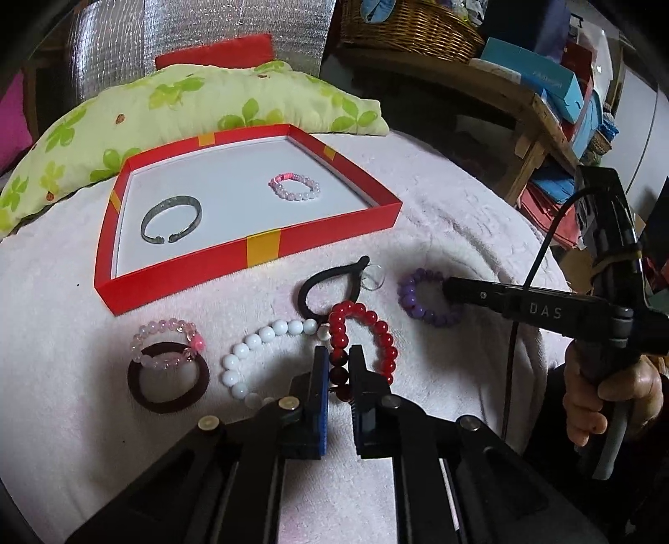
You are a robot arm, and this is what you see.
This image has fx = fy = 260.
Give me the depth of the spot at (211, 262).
15.9 cm
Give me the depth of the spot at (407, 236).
24.6 cm
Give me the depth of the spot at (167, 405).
11.1 cm
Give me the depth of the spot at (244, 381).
13.4 cm
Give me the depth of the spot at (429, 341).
17.1 cm
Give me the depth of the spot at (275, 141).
35.6 cm
